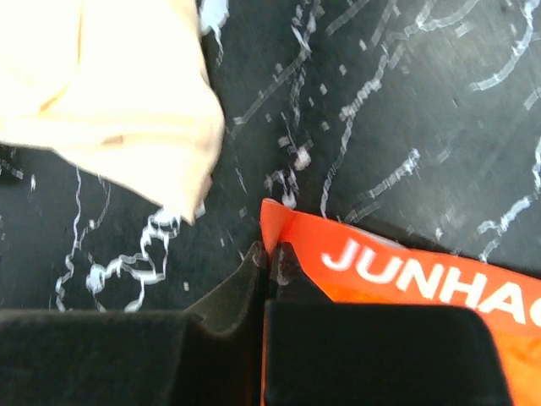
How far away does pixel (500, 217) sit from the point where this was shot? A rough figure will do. 6 inches.
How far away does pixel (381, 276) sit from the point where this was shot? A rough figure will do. 7 inches.
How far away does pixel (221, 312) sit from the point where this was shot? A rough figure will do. 3 inches.
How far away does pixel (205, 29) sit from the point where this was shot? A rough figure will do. 6 inches.
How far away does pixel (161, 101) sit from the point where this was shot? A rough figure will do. 6 inches.
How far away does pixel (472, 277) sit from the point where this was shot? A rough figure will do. 6 inches.
